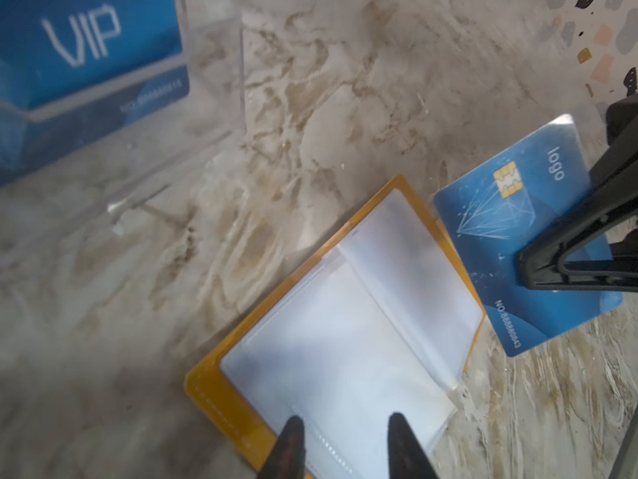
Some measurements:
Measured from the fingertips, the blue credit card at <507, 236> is 0.092 m away.
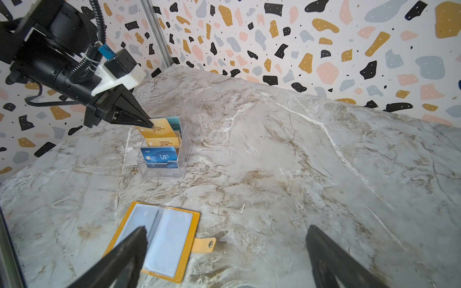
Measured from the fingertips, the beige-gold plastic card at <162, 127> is 0.319 m away.
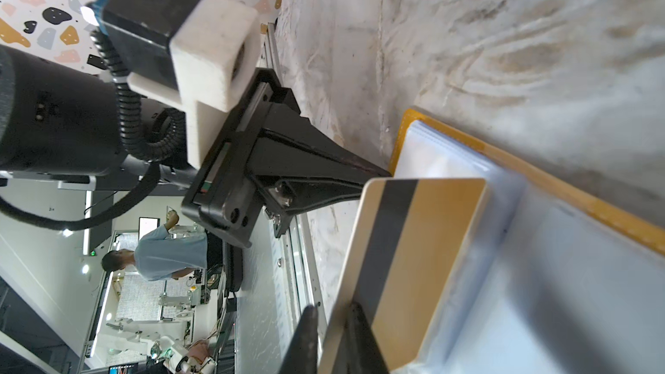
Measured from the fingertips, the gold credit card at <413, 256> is 0.034 m away.
